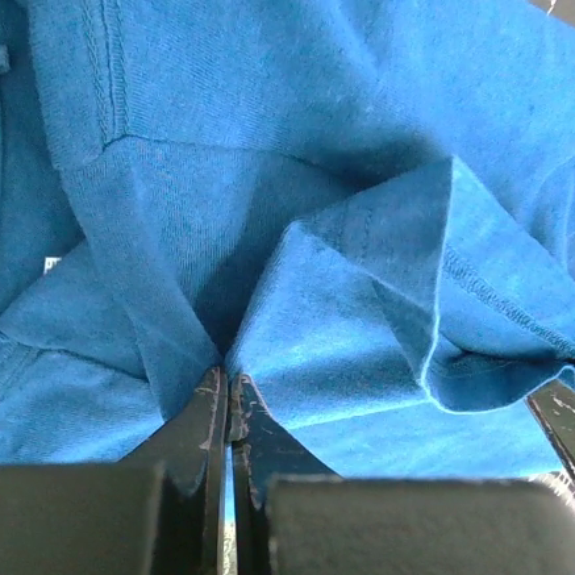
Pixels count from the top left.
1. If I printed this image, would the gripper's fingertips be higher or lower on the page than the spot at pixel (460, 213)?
lower
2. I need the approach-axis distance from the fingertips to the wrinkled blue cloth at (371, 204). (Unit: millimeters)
35
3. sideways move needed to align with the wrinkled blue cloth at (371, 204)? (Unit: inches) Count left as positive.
-1.5
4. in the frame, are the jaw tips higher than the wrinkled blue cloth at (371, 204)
no
